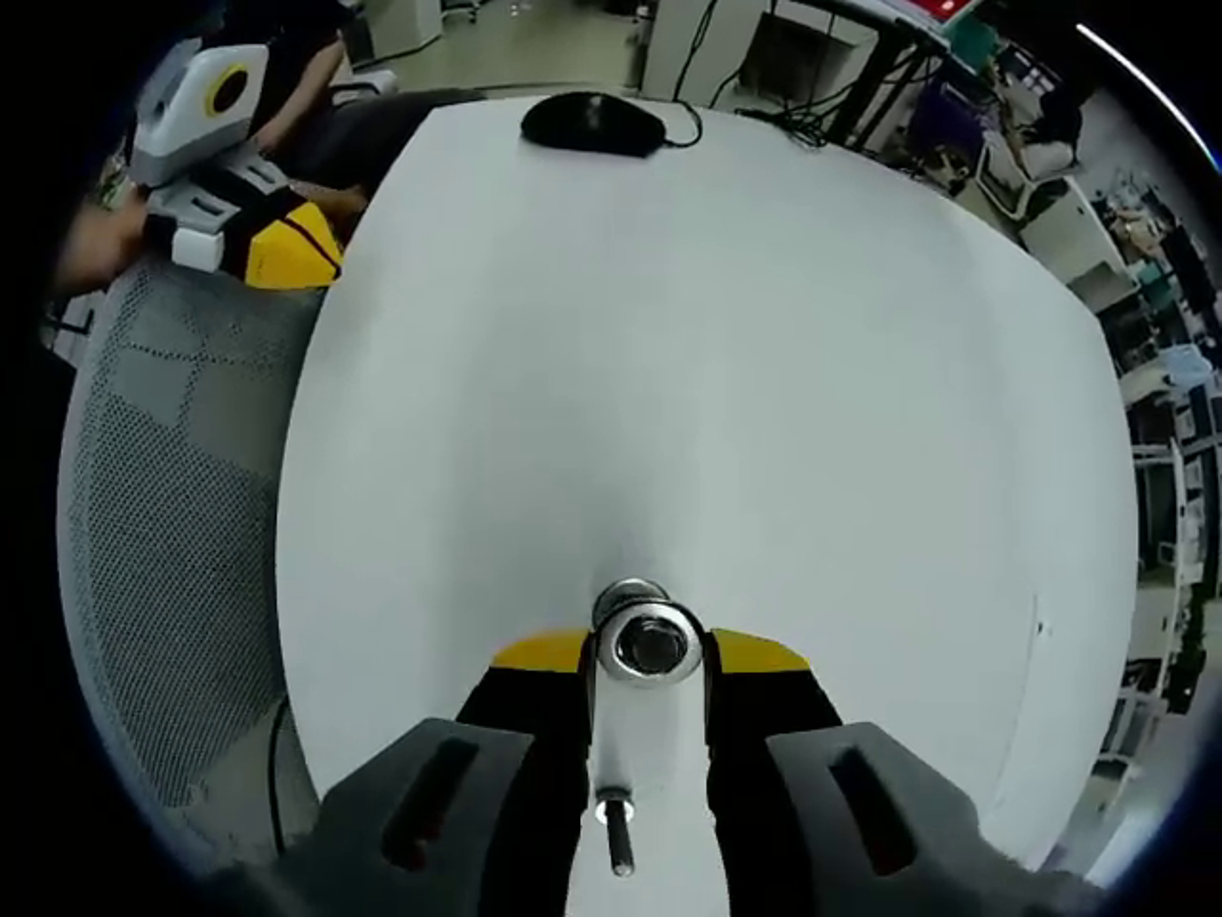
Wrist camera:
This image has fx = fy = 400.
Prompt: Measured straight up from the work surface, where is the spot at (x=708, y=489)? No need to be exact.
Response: 0.00 m

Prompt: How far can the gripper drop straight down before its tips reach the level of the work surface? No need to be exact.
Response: 0.06 m

